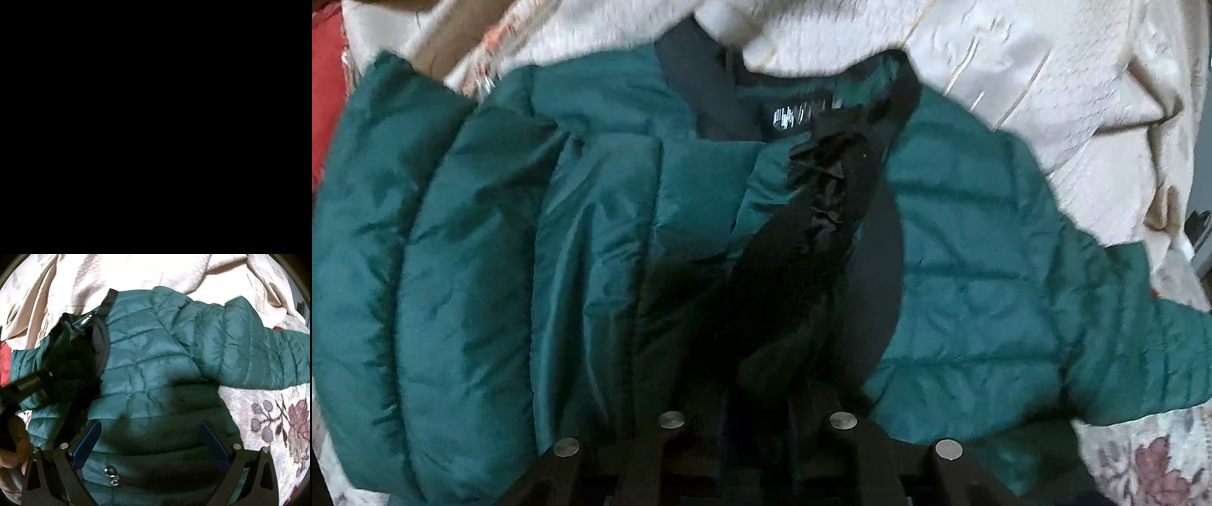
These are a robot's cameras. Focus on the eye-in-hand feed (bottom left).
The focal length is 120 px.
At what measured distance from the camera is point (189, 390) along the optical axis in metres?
0.155

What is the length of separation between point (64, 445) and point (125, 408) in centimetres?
10.2

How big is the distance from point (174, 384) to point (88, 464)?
162 millimetres

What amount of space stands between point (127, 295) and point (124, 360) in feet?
0.505

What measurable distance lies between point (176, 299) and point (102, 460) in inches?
11.14

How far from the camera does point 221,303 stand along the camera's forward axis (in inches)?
8.12

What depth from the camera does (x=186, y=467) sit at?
0.309ft

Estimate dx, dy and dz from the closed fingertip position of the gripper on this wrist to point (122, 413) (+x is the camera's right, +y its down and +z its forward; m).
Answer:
(-0.038, 0.000, 0.024)

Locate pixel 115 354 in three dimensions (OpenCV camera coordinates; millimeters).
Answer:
(-63, -57, 206)

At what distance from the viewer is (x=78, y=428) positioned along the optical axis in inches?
5.85

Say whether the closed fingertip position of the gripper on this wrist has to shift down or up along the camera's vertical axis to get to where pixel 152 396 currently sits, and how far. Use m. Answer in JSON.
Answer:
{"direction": "up", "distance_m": 0.023}

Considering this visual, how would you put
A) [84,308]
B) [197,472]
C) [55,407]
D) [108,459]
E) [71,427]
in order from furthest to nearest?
1. [84,308]
2. [55,407]
3. [71,427]
4. [108,459]
5. [197,472]

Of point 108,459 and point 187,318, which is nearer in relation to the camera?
point 108,459

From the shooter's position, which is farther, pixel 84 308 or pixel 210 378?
pixel 84 308

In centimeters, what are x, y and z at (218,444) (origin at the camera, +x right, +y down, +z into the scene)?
(5.0, 4.3, 6.9)

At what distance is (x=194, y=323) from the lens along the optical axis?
15.3 centimetres

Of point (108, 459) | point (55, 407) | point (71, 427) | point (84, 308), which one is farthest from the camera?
point (84, 308)

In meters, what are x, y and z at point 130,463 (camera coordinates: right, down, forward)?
(-0.020, 0.082, 0.106)

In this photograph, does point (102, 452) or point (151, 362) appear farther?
point (151, 362)

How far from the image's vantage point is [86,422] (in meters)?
0.153

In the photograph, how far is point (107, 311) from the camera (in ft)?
0.693

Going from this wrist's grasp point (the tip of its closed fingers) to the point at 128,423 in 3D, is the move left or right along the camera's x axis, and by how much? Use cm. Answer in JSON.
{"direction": "left", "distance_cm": 2.7}

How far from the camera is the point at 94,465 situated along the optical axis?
0.109 m

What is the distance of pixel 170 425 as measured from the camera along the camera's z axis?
0.128 meters

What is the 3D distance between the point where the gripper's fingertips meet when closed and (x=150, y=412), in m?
0.017

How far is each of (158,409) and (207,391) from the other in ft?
0.232

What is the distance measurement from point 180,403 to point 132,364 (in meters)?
0.103
